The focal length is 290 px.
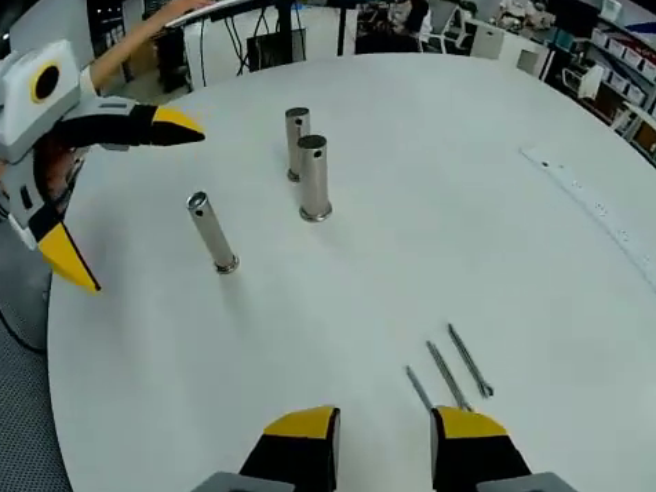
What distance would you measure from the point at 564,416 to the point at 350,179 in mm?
253

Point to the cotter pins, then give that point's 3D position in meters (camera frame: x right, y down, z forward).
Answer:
[448, 368], at (0.068, 0.070, 0.146)

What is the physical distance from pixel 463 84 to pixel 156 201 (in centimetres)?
54.0

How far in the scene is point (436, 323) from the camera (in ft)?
0.548

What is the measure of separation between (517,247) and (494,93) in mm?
430

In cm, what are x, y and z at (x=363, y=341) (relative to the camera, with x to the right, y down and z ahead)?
(2.0, 5.5, 16.3)

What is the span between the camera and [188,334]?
6.61 inches

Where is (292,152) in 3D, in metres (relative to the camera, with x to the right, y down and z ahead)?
(-0.031, -0.079, 0.237)

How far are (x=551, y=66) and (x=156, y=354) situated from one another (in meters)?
4.558

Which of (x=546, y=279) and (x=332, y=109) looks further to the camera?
(x=332, y=109)

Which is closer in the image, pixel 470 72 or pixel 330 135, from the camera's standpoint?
pixel 330 135

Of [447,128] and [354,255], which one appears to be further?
[447,128]

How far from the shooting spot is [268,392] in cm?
14.5

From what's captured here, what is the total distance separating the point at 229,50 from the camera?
4.805ft

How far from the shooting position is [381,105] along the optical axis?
362mm

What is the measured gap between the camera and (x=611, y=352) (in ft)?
0.448

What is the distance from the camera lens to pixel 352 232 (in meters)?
0.216

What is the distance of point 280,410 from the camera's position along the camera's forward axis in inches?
5.46
